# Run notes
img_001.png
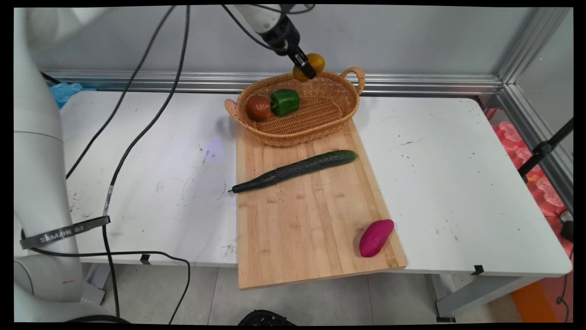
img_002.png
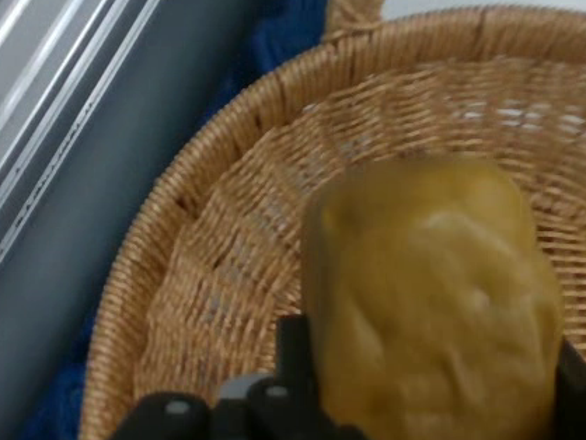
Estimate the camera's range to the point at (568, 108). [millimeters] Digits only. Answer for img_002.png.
327
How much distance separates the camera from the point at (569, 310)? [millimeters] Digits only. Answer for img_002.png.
328
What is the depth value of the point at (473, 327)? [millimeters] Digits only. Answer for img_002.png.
143
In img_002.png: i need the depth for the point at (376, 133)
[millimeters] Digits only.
334
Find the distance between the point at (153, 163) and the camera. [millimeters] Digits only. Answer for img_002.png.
601
